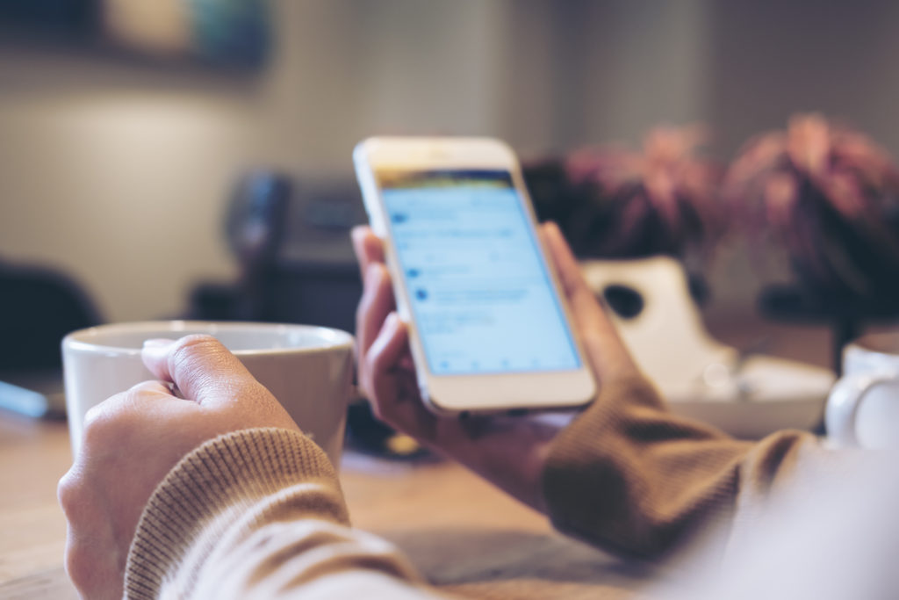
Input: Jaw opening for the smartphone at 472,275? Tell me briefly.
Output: It measures about 0.07 metres.
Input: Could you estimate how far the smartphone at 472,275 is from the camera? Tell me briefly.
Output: It's 0.55 metres away.
